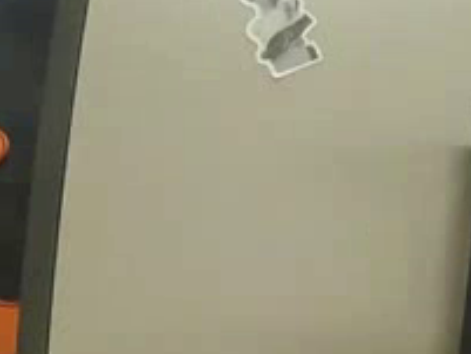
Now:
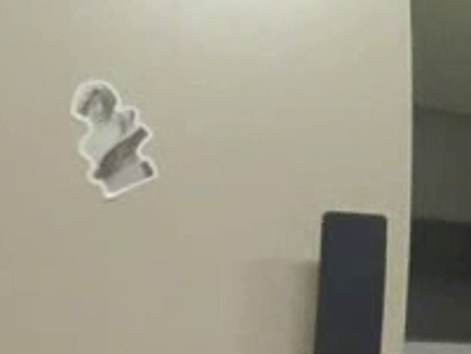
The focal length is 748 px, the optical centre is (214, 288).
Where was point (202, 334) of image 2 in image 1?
[363, 212]
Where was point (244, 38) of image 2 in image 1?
out of view
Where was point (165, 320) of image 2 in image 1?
[328, 197]
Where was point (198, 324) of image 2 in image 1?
[358, 202]
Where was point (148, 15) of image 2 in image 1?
out of view
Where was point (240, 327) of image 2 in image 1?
[397, 206]
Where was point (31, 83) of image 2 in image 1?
out of view
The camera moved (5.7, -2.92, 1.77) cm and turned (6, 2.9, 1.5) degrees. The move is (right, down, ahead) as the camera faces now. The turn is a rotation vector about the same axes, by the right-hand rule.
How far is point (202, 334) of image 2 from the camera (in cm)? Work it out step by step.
Same point in image 1: (363, 212)
Lens distortion: too large to triangulate
Depth ≈ 33.5 cm
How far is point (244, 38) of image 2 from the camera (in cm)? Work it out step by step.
Same point in image 1: out of view, so can't triangulate
Depth ≈ 34.3 cm
